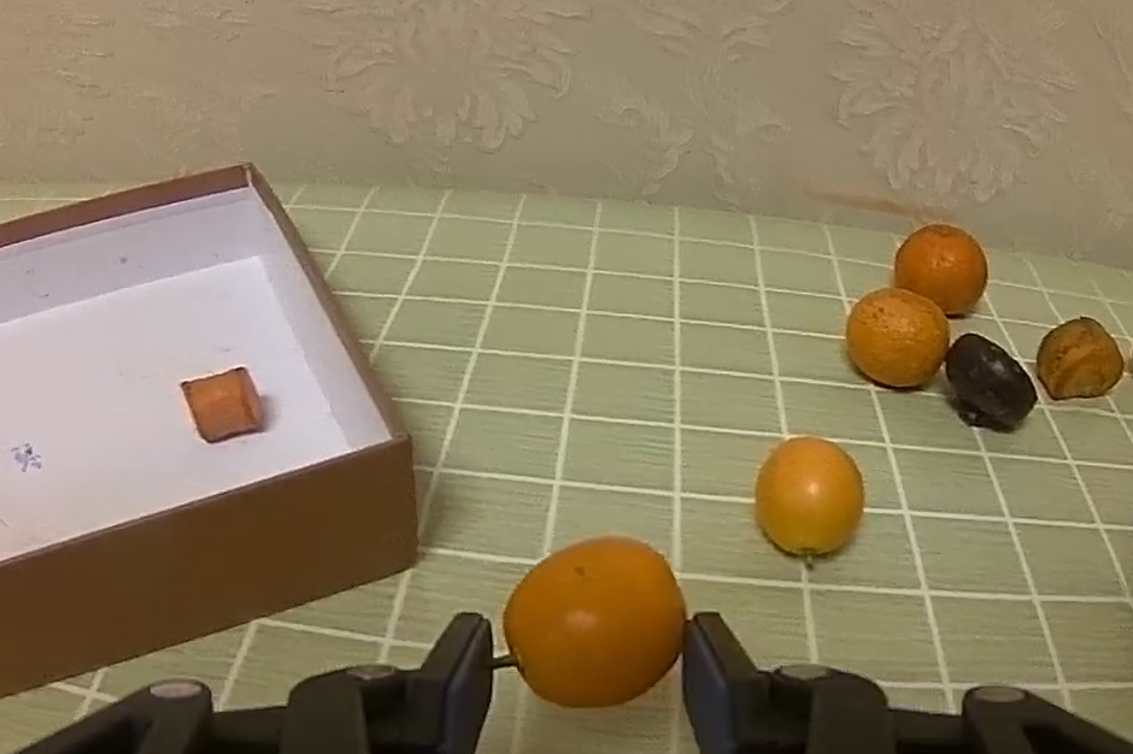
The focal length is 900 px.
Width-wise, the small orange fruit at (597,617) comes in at 3.0 cm.
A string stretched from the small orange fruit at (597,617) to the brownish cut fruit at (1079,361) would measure 27.3 cm.
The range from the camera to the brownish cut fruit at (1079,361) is 32.6 cm.
